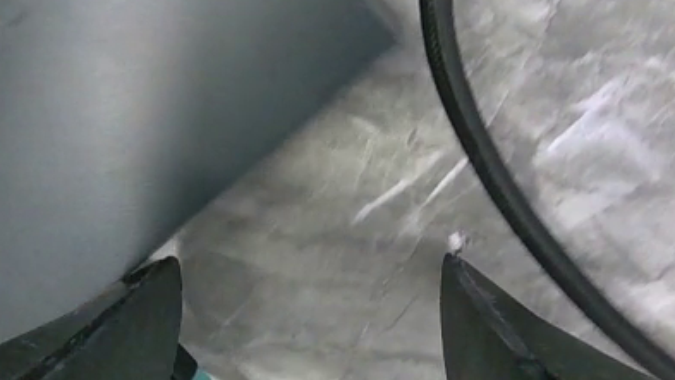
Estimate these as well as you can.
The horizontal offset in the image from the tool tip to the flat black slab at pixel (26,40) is 5.0cm left.
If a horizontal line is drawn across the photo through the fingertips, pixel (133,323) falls below it.
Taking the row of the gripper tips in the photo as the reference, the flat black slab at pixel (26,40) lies above it.
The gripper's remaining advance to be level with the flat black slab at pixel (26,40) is 1.7cm.
